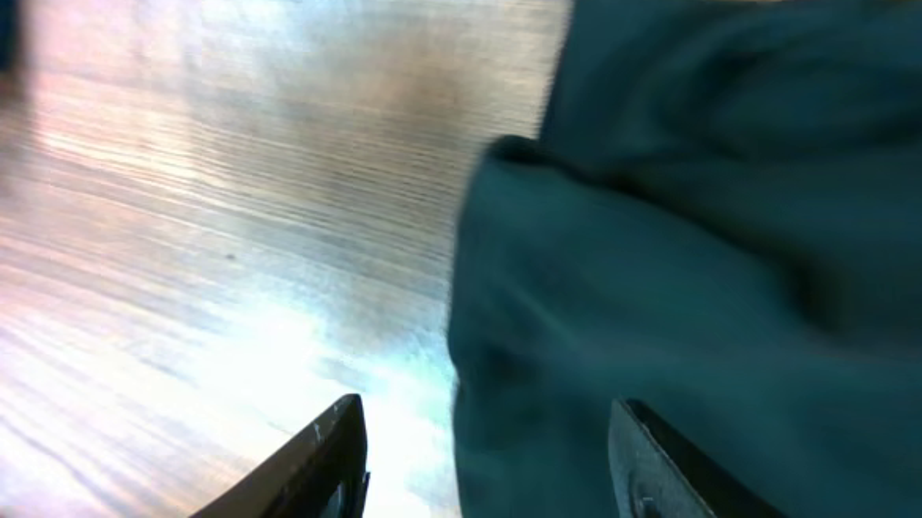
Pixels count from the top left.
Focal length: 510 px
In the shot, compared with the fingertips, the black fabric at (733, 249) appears higher.
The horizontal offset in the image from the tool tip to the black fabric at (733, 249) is 7.9 centimetres right.
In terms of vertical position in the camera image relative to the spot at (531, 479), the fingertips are further up.
